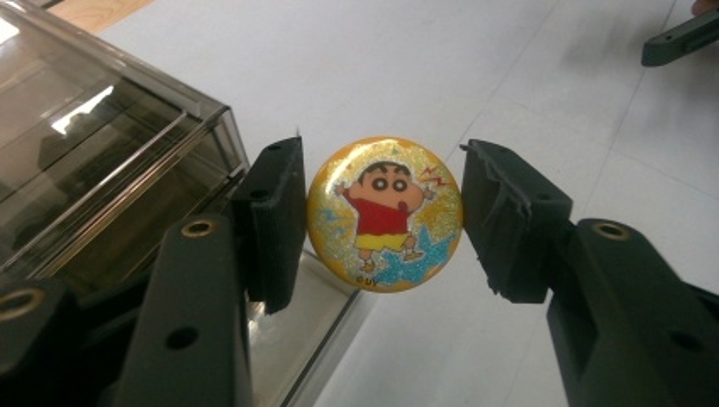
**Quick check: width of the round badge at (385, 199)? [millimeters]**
39 mm wide.

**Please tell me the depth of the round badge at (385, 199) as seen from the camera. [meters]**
The depth is 0.092 m.

